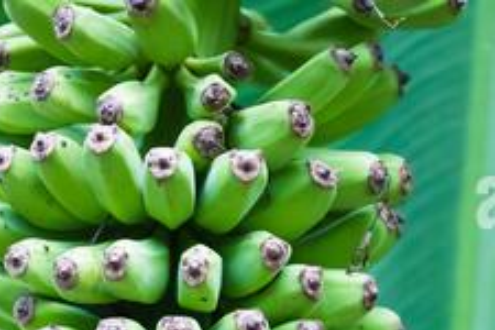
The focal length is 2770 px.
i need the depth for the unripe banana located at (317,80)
Roughly 117.8 centimeters.

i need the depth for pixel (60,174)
Roughly 116.9 centimeters.

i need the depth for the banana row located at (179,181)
Roughly 114.6 centimeters.

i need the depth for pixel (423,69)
Roughly 145.6 centimeters.

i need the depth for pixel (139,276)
Roughly 114.9 centimeters.

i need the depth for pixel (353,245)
Roughly 121.7 centimeters.

